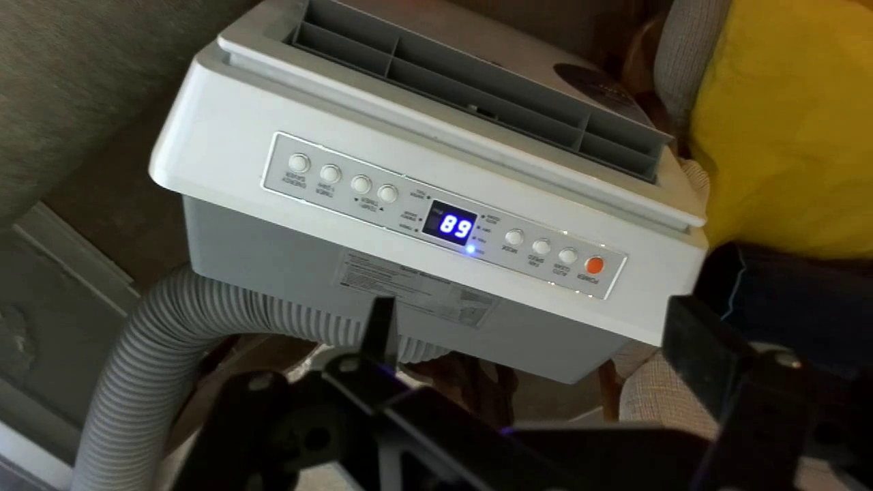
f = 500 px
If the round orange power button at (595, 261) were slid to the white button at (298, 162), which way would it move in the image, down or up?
up
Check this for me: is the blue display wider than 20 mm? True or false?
true
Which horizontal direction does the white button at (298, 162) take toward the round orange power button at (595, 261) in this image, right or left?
right
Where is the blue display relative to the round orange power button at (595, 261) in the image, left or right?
left
